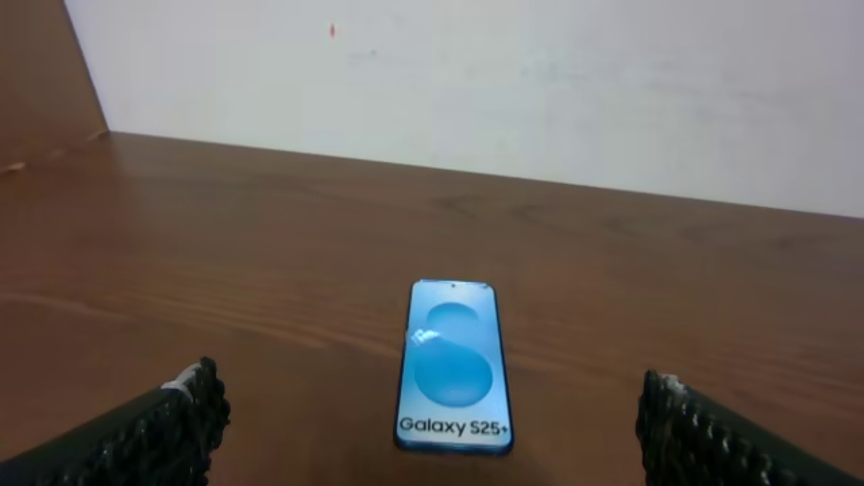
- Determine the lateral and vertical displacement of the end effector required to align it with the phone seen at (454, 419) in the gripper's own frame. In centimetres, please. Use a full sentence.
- Lining up the fingers on the phone means moving them 1.3 cm right and 15.3 cm down.
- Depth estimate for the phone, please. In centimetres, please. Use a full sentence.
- The camera is separated from the phone by 28.2 cm.
